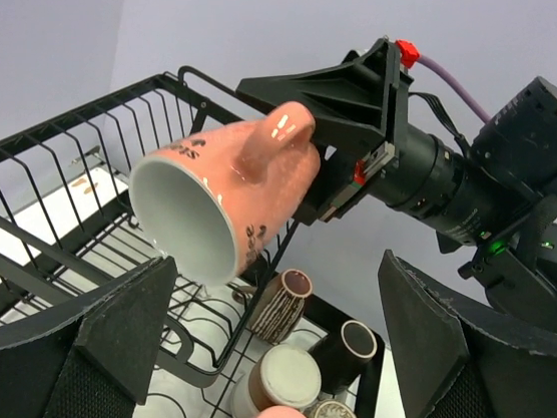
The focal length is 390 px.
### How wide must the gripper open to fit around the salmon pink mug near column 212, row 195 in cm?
About 5.6 cm.

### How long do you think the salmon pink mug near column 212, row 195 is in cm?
Probably 9.7 cm.

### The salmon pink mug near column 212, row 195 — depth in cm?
About 15.2 cm from the camera.

